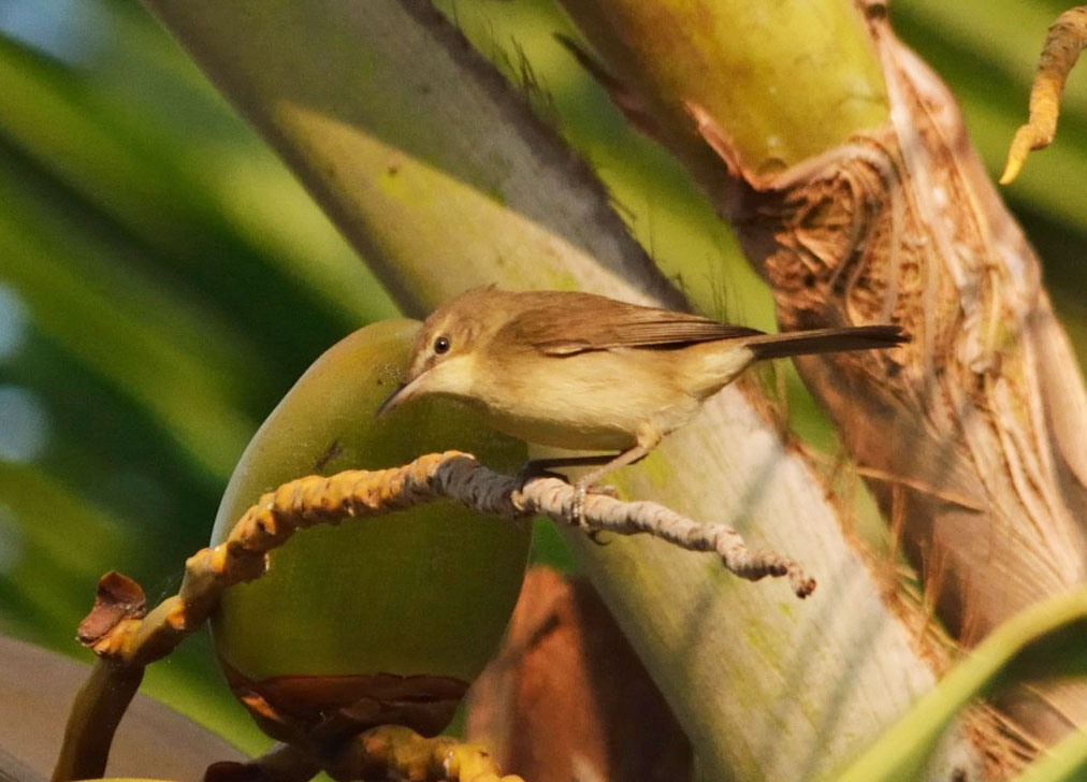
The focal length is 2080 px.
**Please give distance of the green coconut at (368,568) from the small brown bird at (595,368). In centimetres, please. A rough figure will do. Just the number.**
8

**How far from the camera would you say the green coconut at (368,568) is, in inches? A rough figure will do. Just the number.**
20

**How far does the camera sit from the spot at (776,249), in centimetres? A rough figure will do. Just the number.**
53

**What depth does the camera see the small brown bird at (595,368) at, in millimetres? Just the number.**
545

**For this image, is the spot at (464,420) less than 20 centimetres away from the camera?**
No.

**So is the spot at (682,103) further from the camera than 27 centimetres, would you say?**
Yes.

